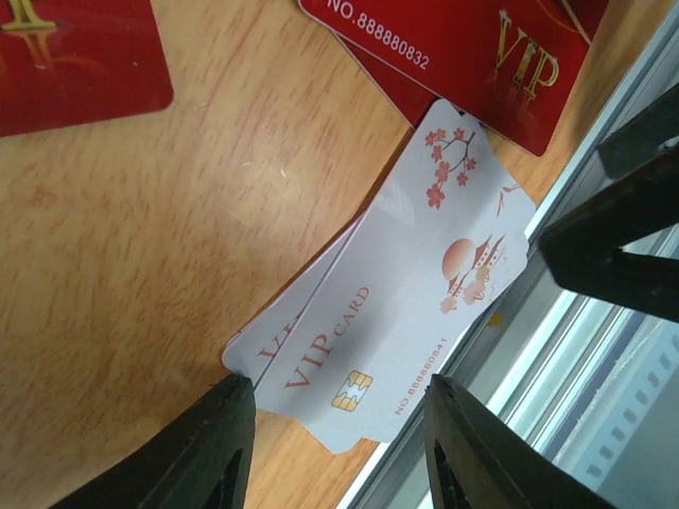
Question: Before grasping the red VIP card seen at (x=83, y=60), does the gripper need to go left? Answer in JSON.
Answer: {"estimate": true}

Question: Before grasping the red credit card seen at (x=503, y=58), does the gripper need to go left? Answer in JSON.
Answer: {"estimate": false}

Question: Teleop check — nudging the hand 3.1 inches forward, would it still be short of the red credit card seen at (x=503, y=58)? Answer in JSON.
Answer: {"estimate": false}

